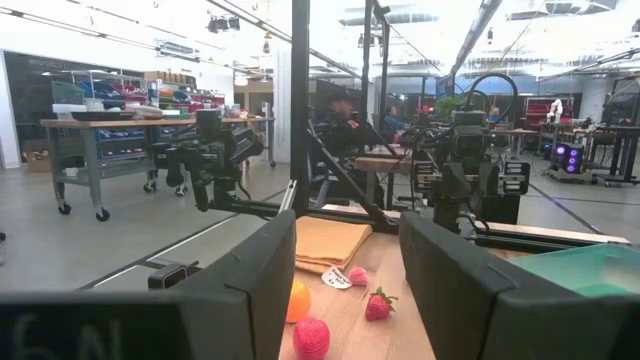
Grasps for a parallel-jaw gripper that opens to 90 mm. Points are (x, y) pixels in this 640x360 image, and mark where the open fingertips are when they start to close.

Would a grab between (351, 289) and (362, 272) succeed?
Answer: Yes

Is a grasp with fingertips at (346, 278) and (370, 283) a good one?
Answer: Yes

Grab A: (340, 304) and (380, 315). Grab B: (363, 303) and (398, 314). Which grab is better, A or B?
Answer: B

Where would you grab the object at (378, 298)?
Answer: [[362, 305], [397, 314]]

